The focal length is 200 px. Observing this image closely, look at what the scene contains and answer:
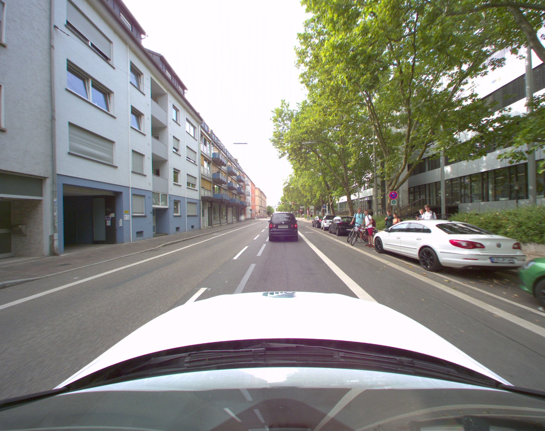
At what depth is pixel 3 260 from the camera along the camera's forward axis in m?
7.39

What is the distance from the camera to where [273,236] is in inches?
454

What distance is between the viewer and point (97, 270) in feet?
21.0

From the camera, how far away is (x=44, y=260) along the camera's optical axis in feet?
25.1

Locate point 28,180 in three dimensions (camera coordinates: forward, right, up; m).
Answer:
(7.80, -9.49, 1.27)

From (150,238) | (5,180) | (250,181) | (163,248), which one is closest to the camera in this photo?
(5,180)

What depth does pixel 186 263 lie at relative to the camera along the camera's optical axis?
680cm

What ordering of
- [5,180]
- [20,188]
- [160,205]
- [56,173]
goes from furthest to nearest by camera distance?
[160,205]
[56,173]
[20,188]
[5,180]

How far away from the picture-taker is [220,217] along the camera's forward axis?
31586 mm

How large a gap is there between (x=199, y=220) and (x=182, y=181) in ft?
17.7

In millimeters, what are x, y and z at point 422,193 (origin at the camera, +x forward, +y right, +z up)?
(33166, 23820, 3369)

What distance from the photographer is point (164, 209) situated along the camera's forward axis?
1692cm

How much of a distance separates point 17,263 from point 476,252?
1381cm

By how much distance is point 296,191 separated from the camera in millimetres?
65725

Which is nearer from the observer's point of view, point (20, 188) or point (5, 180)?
point (5, 180)

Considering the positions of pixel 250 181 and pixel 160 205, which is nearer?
pixel 160 205

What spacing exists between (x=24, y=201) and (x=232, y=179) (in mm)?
32249

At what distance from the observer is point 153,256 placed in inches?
346

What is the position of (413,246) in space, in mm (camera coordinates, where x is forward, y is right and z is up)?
(6328, 4247, -984)

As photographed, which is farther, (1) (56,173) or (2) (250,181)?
(2) (250,181)

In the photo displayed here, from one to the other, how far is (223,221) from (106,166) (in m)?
22.9

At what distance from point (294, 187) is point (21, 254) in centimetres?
4907

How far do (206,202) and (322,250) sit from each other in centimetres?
1988
